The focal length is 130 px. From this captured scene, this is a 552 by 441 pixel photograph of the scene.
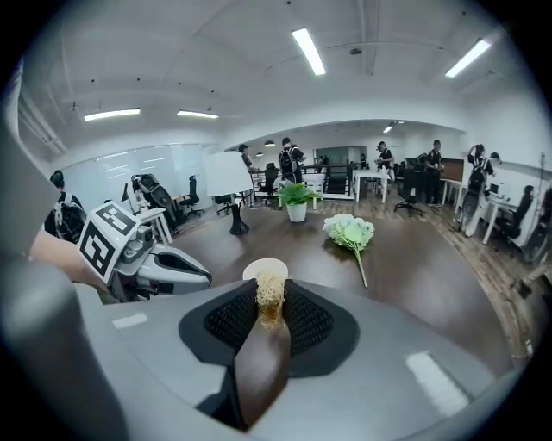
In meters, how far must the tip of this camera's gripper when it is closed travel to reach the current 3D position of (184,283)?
0.122

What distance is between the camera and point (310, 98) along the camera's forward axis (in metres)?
2.761

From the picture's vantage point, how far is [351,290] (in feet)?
0.811

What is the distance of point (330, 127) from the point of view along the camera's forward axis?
3800mm

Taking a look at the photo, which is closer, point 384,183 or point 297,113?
point 384,183

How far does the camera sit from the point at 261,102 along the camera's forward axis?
3304 mm

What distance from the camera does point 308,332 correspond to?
0.064 m

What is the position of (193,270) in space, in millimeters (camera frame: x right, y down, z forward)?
(-127, 86, 180)

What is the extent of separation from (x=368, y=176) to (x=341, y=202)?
1014 millimetres

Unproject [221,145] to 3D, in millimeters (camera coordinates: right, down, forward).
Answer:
(-2108, -2839, 4689)

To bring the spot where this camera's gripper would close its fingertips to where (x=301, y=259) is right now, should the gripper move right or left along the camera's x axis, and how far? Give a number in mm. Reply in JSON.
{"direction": "right", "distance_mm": 92}

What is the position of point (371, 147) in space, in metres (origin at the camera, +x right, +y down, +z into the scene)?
(3.375, -2.373, 3.580)

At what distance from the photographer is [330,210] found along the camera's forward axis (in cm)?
279.8

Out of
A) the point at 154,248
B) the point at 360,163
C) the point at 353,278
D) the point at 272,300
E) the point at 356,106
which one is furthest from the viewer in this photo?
the point at 360,163

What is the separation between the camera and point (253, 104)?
344.1 centimetres

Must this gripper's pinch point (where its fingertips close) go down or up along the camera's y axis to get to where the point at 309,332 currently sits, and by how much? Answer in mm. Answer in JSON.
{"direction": "down", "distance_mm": 18}

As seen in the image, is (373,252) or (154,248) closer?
(154,248)

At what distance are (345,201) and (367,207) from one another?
64.3cm

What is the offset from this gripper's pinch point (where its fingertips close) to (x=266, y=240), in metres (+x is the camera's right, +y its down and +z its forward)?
(-0.023, 0.045, 0.408)

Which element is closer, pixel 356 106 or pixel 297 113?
pixel 356 106

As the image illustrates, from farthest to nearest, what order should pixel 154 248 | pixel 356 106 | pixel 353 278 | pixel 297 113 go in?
pixel 297 113
pixel 356 106
pixel 353 278
pixel 154 248

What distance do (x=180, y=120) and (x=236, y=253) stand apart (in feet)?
16.418

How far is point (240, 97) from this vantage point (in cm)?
315.3

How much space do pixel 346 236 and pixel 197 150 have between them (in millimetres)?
5161

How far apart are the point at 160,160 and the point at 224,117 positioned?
2.735 m

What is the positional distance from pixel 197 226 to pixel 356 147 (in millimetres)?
5521

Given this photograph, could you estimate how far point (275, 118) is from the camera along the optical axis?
3.459 metres
